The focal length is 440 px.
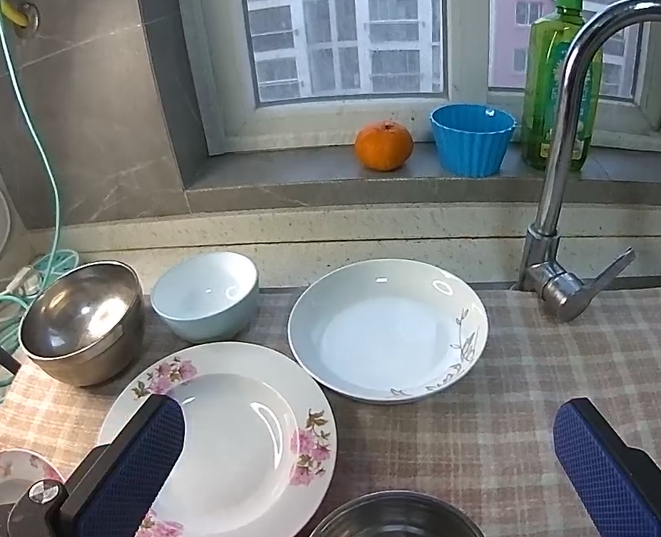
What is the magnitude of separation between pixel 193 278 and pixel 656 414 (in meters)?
0.477

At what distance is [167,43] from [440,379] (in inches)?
20.71

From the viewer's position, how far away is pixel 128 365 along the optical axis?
1.379 feet

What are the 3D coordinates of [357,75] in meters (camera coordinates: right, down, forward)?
(0.037, -0.288, 0.614)

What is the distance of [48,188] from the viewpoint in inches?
23.92

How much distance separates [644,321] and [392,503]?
341mm

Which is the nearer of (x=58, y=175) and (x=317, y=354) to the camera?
(x=317, y=354)

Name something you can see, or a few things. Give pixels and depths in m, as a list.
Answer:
- grey-sprig plate (388, 329): 0.422 m
- pink-blossom plate (230, 447): 0.334 m
- faucet (559, 146): 0.343 m
- checked cloth (651, 368): 0.336 m

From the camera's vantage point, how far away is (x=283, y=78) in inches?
24.63

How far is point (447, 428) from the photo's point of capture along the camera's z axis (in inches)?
13.08

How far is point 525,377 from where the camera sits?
0.357m

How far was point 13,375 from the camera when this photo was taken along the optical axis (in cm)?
45.9

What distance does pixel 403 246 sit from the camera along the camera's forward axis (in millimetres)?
583

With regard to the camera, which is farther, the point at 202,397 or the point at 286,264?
the point at 286,264

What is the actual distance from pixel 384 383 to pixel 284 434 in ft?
0.323

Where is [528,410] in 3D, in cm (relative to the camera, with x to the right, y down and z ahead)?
(16.5, 12.1, 33.2)

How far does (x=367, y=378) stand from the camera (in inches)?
14.93
